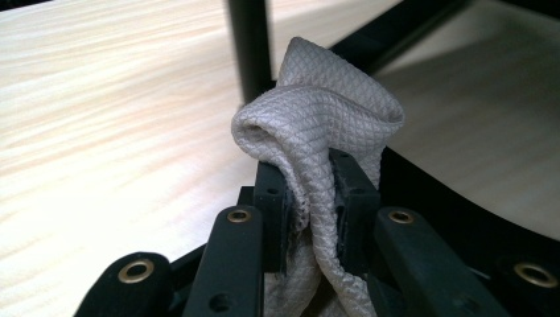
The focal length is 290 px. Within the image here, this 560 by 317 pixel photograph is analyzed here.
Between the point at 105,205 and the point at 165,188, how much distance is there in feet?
0.096

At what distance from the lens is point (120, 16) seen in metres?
0.237

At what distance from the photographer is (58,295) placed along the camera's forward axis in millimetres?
115

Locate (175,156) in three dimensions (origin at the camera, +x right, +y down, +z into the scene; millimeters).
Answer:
(-56, -1, 152)

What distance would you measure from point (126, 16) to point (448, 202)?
0.879ft

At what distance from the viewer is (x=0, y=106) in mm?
180

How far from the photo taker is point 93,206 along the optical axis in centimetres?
13.6

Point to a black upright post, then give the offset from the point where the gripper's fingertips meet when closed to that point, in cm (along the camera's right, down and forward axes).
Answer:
(250, 46), offset (-2.2, -5.3, 0.3)

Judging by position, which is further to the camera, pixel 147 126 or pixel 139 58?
pixel 139 58

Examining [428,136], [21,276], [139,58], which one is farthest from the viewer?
[139,58]

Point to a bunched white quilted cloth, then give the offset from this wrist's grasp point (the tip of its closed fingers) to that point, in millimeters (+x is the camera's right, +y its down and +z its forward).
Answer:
[316,132], offset (2, -16, -24)

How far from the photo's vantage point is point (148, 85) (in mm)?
185

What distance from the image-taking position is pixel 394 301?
6.6 cm

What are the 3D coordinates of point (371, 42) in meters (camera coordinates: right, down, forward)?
(0.060, -0.075, 0.185)

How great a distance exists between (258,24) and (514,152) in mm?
140

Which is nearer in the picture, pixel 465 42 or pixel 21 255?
pixel 21 255

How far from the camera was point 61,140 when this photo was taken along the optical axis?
0.530 ft

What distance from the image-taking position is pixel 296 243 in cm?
8.9

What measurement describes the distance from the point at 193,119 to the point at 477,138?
15.5cm
